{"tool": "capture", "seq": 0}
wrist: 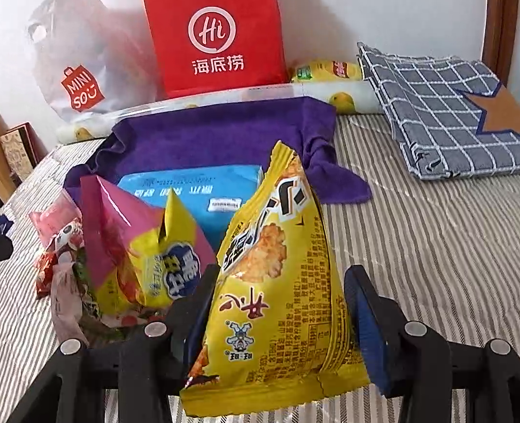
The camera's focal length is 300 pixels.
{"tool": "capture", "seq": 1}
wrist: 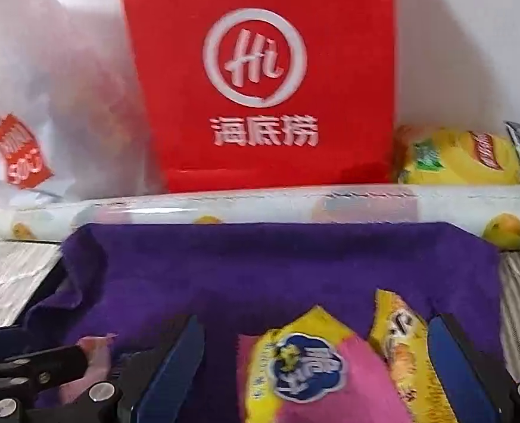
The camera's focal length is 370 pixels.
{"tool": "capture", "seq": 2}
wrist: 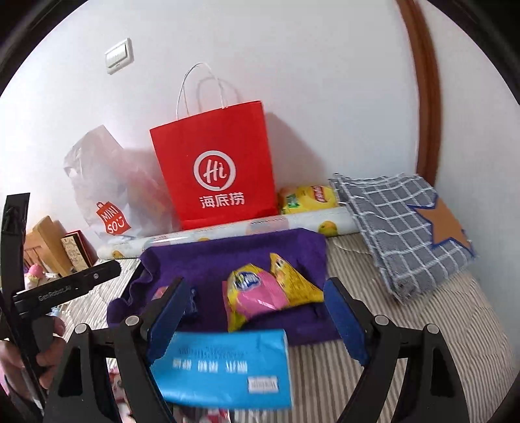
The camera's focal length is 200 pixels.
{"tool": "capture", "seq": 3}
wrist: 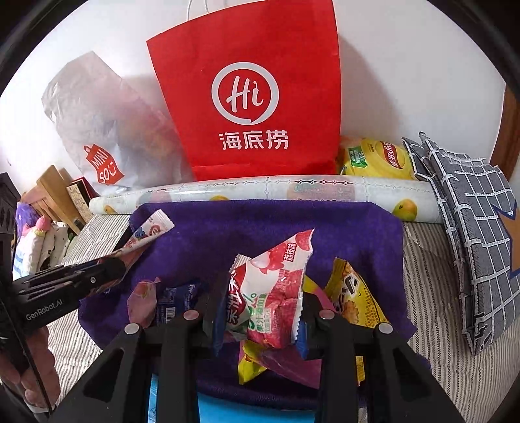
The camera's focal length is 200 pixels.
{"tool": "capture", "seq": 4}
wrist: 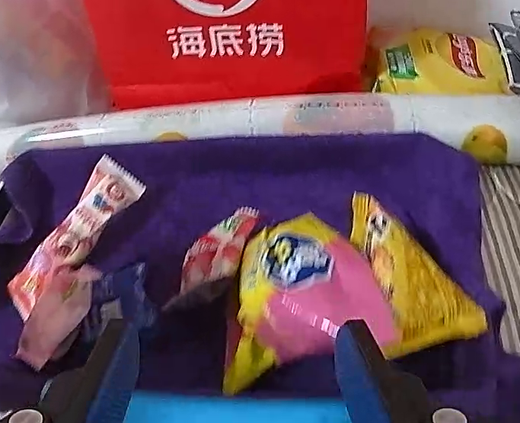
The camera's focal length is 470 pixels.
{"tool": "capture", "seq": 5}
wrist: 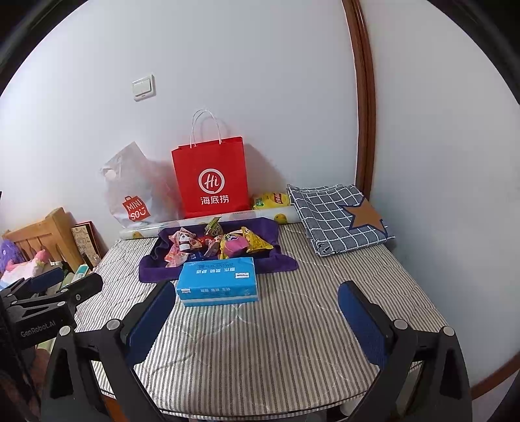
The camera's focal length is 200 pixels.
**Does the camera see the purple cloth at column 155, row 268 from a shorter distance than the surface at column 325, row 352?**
no

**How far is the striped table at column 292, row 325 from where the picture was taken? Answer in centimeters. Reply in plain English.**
The image puts the striped table at column 292, row 325 at a depth of 32.6 cm.

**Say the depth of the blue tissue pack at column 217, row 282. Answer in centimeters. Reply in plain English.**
The range from the camera to the blue tissue pack at column 217, row 282 is 35.9 cm.

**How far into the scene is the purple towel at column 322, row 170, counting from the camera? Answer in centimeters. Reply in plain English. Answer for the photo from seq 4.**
The purple towel at column 322, row 170 has a depth from the camera of 34.5 cm.

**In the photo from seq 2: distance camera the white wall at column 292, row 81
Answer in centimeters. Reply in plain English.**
Looking through the camera, the white wall at column 292, row 81 is about 36.1 cm away.

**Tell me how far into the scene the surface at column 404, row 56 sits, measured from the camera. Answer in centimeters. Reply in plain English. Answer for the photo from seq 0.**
The camera is separated from the surface at column 404, row 56 by 46.2 cm.

